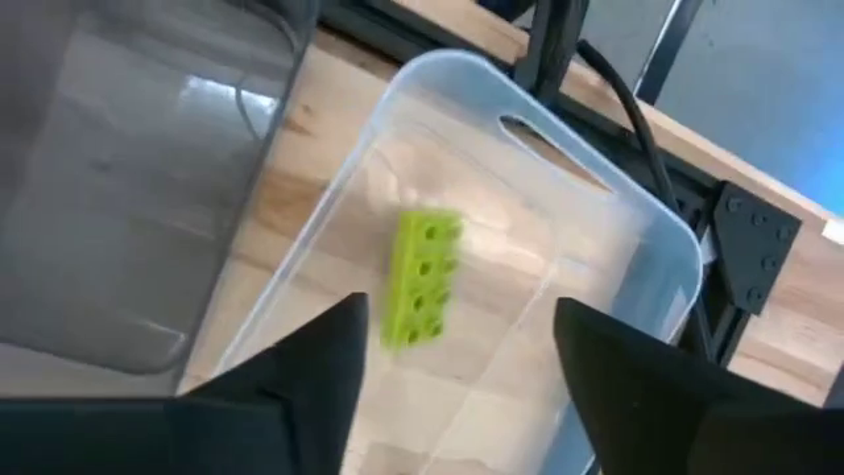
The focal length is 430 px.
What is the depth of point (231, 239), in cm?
19.9
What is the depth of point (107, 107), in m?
0.18
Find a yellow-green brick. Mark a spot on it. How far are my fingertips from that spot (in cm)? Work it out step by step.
Where the fingertips would meet: pixel (464, 312), depth ≈ 10.9 cm
Yellow-green brick: pixel (422, 280), depth ≈ 20.1 cm
Ahead = object depth - fingertip depth = 20.1 - 10.9 = 9.2 cm
Right of the fingertips ≈ -1.1 cm
Down from the fingertips ≈ 0.0 cm
Distance = sqrt(ahead^2 + right^2 + down^2) = sqrt(9.2^2 + (-1.1)^2 + 0.0^2) = 9.3 cm
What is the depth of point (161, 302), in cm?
19.7
